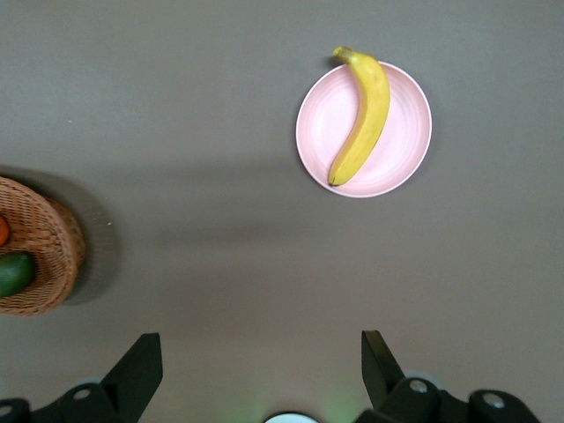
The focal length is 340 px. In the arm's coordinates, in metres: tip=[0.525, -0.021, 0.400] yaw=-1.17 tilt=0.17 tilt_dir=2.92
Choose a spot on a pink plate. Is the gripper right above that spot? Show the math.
Pink plate: at (330, 107)
Going straight down, the gripper lands at: (299, 186)
Offset right in the picture ≈ 0.047 m
Offset up in the picture ≈ 0.120 m
Picture right, in the arm's axes = (cos(yaw), sin(yaw)) = (cos(-1.17), sin(-1.17)) = (0.390, -0.921)
Picture up, in the arm's axes = (-sin(yaw), cos(yaw)) = (0.921, 0.390)
Move = offset right * picture right + offset up * picture up = 0.047 * (0.390, -0.921) + 0.120 * (0.921, 0.390) = (0.129, 0.004) m
Goal = tip + move = (0.525, -0.021) + (0.129, 0.004) = (0.654, -0.017) m
Length of the move = sqrt(0.129^2 + 0.004^2) = 0.129 m
Lined up (within 0.02 m)? 0.129 >= 0.02, so no
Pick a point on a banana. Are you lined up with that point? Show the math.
Banana: at (368, 74)
Going straight down, the gripper lands at: (299, 186)
Offset right in the picture ≈ 0.096 m
Offset up in the picture ≈ 0.162 m
Picture right, in the arm's axes = (cos(yaw), sin(yaw)) = (cos(-1.17), sin(-1.17)) = (0.390, -0.921)
Picture up, in the arm's axes = (-sin(yaw), cos(yaw)) = (0.921, 0.390)
Move = offset right * picture right + offset up * picture up = 0.096 * (0.390, -0.921) + 0.162 * (0.921, 0.390) = (0.187, -0.025) m
Goal = tip + move = (0.525, -0.021) + (0.187, -0.025) = (0.712, -0.046) m
Length of the move = sqrt(0.187^2 + (-0.025)^2) = 0.189 m
Lined up (within 0.02 m)? 0.189 >= 0.02, so no
